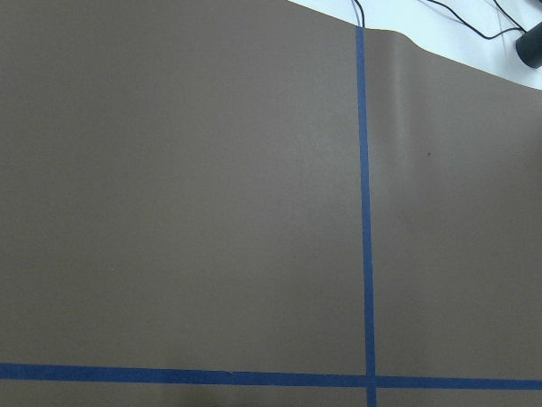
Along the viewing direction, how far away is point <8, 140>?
32.2 centimeters
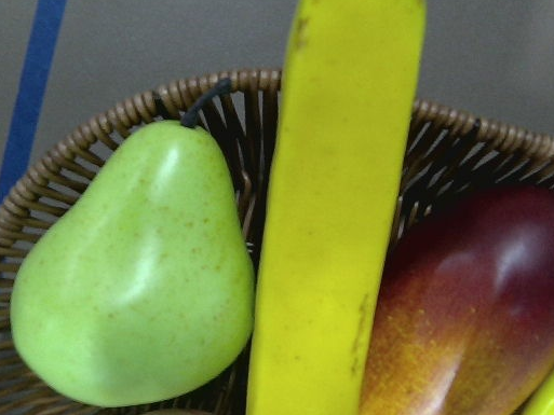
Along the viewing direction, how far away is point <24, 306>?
14.3 centimeters
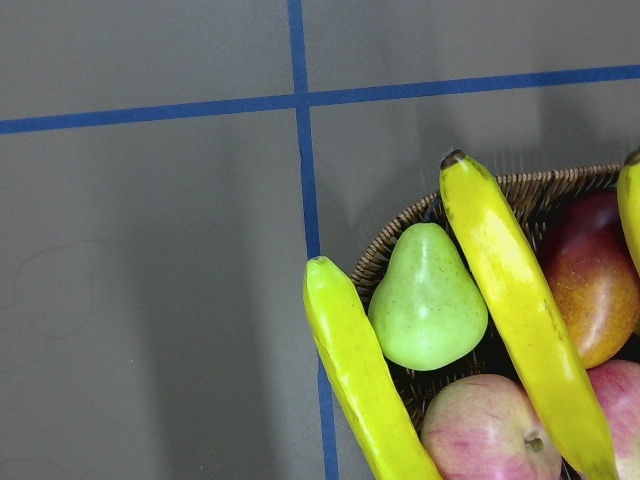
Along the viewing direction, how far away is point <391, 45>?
33.7 centimeters
